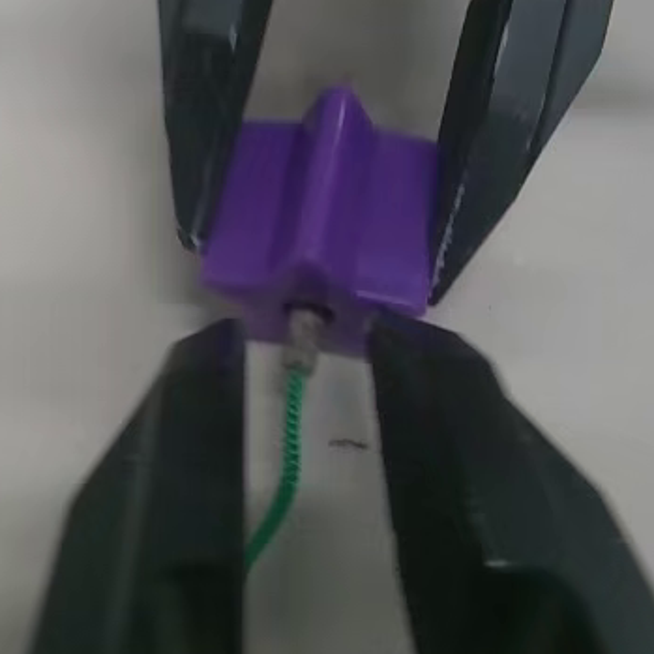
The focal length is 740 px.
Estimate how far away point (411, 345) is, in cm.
8.2
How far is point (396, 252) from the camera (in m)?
0.10
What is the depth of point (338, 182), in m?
0.10
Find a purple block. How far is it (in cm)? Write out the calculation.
Pixel: (327, 199)
Endpoints: (311, 304), (345, 91)
Span in pixels = √((345 − 311)² + (304 − 91)²) = 216 px
Actual span ≈ 3.2 cm
Depth = focal length × actual span / span in pixels = 740 × 3.2 / 216 = 11.0 cm
